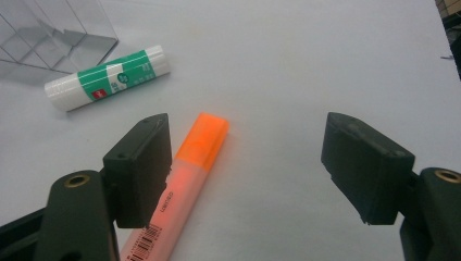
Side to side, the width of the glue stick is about 1.0 inches.
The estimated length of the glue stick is 3.8 inches.
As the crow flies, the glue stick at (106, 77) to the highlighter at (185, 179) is 4.4 inches.
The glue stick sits 7.5 inches from the camera.
